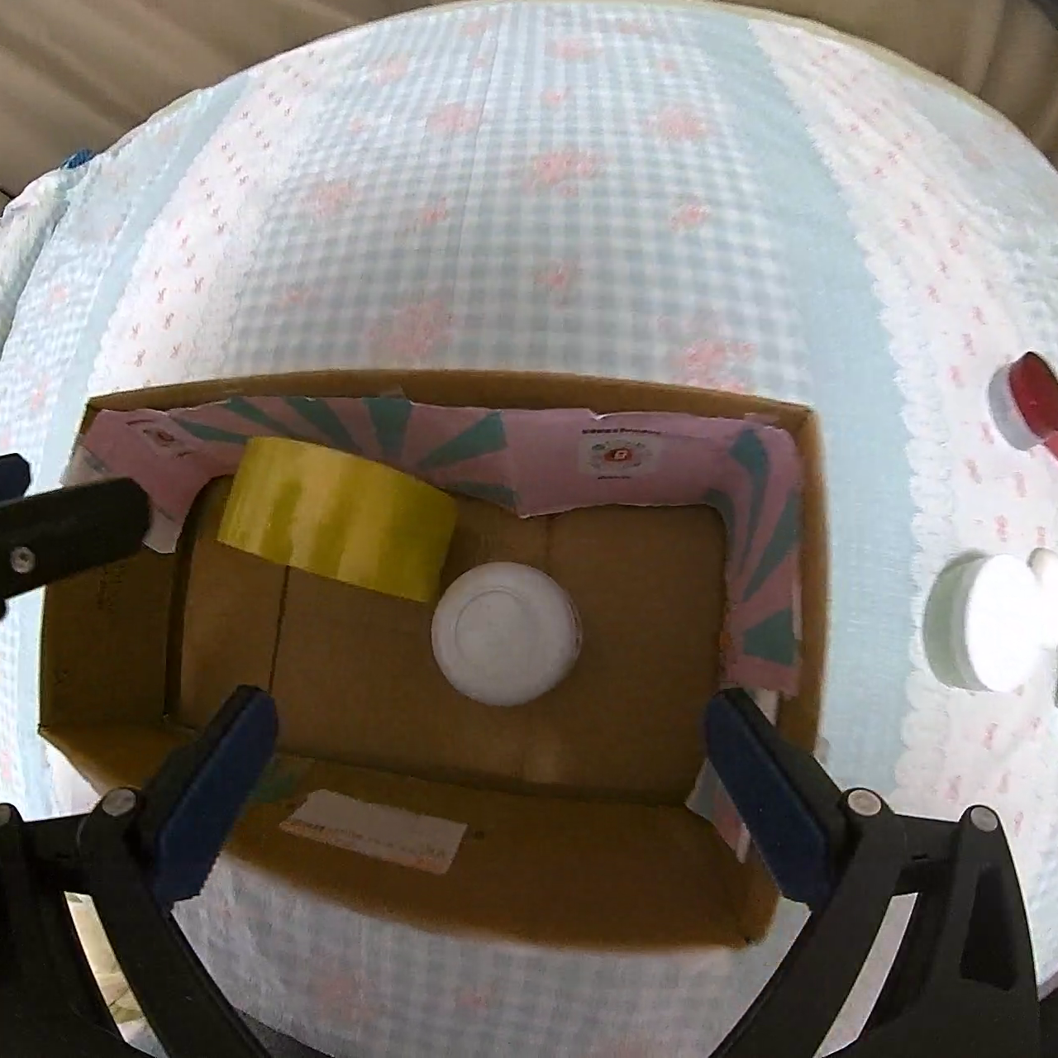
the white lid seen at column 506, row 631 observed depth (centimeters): 17.7
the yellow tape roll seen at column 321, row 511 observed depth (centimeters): 16.6
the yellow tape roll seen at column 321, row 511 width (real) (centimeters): 4.2
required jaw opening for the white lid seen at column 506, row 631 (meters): 0.053
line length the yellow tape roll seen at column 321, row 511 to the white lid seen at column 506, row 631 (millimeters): 76
